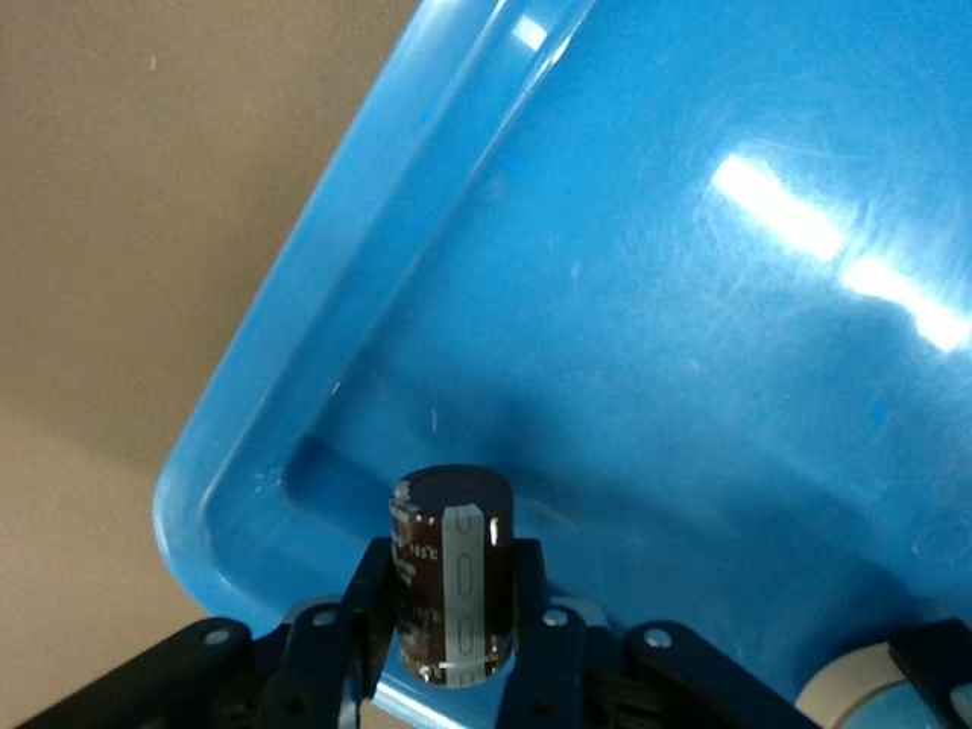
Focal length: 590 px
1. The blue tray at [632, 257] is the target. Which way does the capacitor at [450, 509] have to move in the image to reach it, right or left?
Right.
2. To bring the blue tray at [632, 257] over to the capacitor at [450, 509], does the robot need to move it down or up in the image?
Down.
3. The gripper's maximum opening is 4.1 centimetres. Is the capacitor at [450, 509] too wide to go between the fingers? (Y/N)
N.
